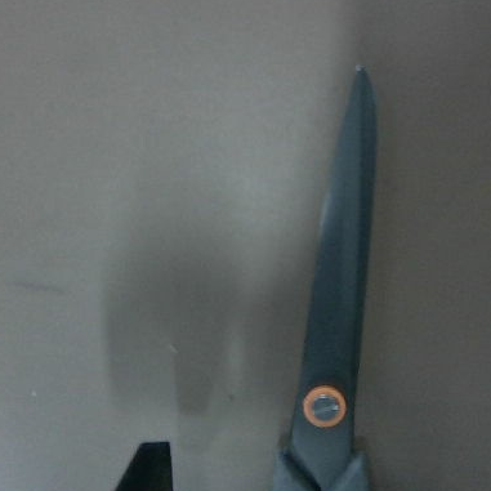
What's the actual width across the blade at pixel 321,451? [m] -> roughly 0.013 metres
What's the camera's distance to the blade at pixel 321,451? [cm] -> roughly 15.7 centimetres
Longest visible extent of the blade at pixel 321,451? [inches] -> roughly 4.0 inches
